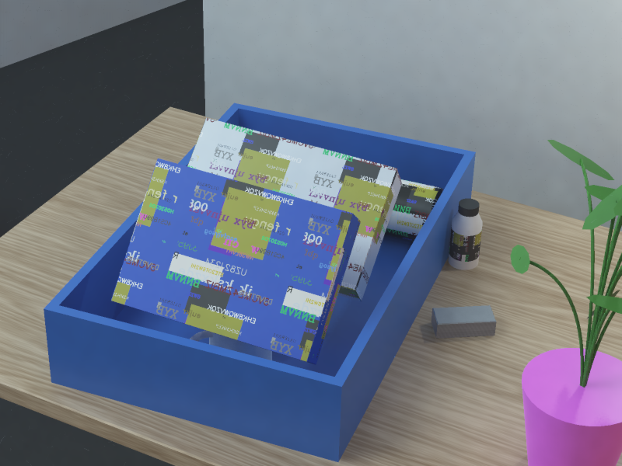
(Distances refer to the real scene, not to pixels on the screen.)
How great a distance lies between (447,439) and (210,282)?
35.7 centimetres

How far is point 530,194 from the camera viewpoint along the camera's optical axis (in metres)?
2.348

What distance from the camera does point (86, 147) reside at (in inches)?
154.68

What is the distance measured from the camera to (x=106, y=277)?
186.2cm

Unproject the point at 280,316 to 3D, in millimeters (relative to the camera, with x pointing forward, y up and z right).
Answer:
(1696, -103, -38)

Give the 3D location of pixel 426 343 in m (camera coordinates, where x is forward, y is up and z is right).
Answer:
(1.890, -0.152, 0.158)

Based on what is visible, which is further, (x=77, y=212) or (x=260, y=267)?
(x=77, y=212)

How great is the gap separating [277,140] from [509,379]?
45.7 cm

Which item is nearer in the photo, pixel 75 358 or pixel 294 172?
pixel 75 358

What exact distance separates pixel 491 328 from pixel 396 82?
0.614 m

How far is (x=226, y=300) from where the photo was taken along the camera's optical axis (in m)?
1.714

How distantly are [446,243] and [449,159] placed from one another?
0.473 feet

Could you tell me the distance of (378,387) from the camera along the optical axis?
1.808 meters

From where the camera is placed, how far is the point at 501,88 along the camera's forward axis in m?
2.272

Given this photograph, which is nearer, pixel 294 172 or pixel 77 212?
pixel 294 172

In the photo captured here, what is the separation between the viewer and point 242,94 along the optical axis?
99.68 inches

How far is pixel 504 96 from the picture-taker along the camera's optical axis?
2278mm
